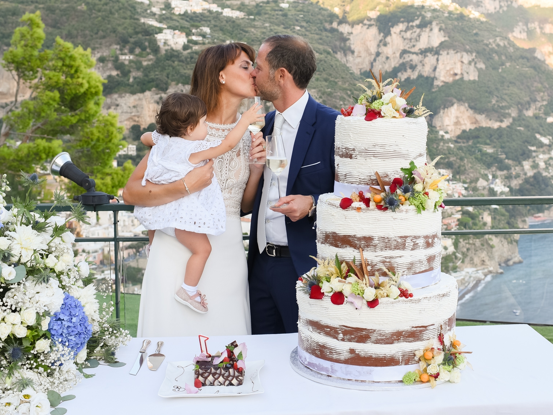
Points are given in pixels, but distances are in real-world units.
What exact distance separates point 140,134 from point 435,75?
875 inches

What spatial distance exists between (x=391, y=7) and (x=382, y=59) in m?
6.67

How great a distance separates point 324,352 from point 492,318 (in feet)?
8.38

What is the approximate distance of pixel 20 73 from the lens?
3128 cm

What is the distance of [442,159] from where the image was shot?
3443 cm

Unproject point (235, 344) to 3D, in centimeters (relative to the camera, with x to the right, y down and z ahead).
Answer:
(-13, 42, 178)

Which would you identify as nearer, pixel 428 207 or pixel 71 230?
pixel 428 207

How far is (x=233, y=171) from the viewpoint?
2749 millimetres

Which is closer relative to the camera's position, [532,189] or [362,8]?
[532,189]

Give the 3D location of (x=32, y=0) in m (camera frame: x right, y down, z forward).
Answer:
(-16.46, -13.98, 38.56)

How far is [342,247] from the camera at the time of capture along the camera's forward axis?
1757 mm

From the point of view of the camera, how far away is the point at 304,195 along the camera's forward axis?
247 cm

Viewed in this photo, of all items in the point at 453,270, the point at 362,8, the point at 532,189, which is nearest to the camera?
the point at 453,270

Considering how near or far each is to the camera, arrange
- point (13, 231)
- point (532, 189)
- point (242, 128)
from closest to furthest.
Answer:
1. point (13, 231)
2. point (242, 128)
3. point (532, 189)

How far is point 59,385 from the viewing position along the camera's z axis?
1.68 m

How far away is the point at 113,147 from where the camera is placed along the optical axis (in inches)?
1285

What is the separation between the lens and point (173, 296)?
8.77 feet

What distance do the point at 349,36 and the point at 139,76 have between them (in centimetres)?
1800

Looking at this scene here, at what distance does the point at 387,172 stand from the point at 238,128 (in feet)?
3.05

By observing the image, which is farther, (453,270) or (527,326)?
(453,270)

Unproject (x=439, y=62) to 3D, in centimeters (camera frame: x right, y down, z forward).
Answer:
(1232, -1098, 4222)

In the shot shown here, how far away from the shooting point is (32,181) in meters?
1.75

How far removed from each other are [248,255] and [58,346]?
1.32m
